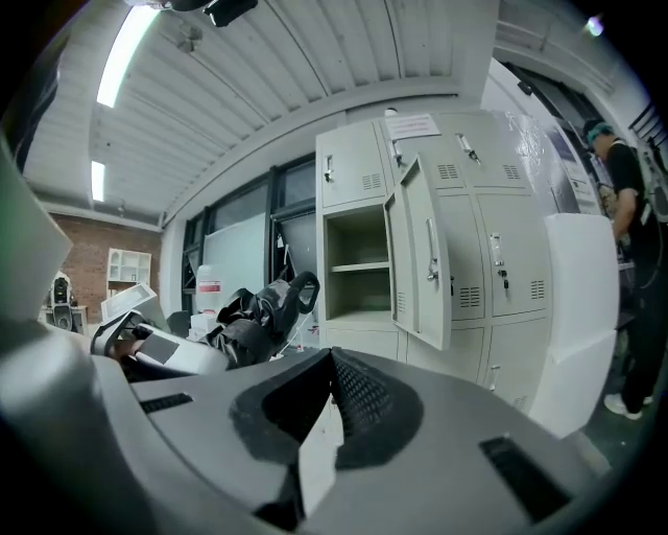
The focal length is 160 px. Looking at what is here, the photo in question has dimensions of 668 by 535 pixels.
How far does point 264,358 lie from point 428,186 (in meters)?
0.412

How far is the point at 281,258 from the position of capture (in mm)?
1611

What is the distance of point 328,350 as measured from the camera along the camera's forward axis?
10.3 centimetres

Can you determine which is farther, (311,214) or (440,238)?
(311,214)

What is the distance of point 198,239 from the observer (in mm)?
2487

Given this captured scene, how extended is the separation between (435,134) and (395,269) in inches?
23.77

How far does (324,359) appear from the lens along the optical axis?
0.096m

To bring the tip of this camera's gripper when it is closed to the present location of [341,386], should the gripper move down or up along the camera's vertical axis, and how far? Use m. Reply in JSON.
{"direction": "down", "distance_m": 0.026}

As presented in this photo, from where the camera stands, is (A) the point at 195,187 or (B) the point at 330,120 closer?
(B) the point at 330,120

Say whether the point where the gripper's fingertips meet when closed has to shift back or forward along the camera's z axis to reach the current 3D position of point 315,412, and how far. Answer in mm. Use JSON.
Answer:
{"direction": "back", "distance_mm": 27}

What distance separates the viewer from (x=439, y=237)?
26.6cm

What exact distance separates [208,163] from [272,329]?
306.6 cm

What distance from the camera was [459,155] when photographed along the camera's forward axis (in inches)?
17.12

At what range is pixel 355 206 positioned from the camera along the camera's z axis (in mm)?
573

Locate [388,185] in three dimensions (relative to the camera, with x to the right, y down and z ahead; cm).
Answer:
(20.2, -30.2, 53.4)

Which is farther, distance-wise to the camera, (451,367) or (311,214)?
(311,214)

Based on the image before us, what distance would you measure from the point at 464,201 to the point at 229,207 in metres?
2.886

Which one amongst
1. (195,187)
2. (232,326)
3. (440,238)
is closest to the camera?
(232,326)

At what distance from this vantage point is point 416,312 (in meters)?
0.355

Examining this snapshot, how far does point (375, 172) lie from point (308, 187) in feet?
4.219

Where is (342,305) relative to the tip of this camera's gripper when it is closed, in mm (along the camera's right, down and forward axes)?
(48, 145, 673)

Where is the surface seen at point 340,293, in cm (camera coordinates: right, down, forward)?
(3.0, 13.0, 75.6)

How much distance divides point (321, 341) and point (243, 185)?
98.80 inches

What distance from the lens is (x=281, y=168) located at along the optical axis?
1794 mm

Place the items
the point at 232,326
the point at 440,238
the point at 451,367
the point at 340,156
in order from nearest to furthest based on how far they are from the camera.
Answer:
the point at 232,326, the point at 440,238, the point at 451,367, the point at 340,156

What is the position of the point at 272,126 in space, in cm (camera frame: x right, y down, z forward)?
(-75.7, -171.2, 148.7)

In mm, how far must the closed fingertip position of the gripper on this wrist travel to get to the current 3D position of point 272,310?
92
